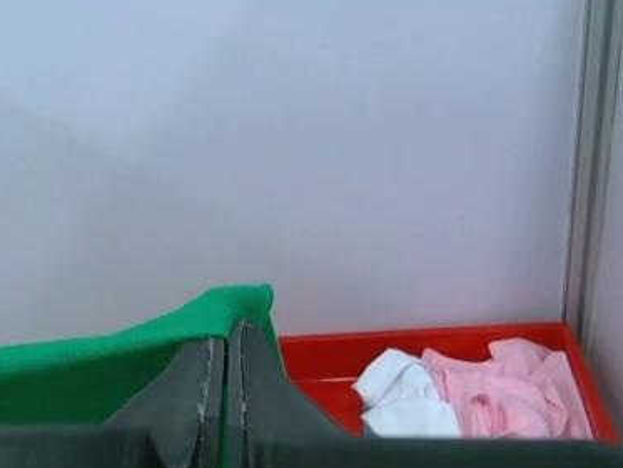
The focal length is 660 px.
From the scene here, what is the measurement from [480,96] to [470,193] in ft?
0.412

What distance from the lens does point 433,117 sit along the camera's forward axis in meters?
0.796

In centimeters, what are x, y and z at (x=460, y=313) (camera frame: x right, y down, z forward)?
(20.6, 11.2, 94.3)

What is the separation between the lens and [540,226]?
2.856 ft

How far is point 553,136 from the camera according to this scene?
2.648 ft

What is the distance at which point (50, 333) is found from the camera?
974mm

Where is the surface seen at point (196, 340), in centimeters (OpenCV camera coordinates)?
(-2.1, 2.0, 11.9)

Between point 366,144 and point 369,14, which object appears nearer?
point 369,14

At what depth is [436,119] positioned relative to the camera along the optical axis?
798 millimetres

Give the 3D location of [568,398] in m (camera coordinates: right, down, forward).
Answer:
(0.307, 0.198, 0.816)

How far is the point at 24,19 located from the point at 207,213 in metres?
0.325

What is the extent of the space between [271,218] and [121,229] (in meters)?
0.209

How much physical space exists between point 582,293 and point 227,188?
48.2 centimetres

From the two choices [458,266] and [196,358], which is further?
[458,266]

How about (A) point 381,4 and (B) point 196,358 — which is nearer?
(B) point 196,358

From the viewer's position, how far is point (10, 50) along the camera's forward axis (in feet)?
2.471

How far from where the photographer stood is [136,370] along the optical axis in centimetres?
13.2

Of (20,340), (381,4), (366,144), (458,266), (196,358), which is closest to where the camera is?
(196,358)

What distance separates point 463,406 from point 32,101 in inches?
25.31

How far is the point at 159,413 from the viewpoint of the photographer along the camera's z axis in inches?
3.31

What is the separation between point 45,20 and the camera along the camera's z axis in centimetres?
73.6

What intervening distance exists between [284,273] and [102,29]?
1.299 ft

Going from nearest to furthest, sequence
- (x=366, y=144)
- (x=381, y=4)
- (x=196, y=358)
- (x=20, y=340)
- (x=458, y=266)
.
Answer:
1. (x=196, y=358)
2. (x=381, y=4)
3. (x=366, y=144)
4. (x=458, y=266)
5. (x=20, y=340)
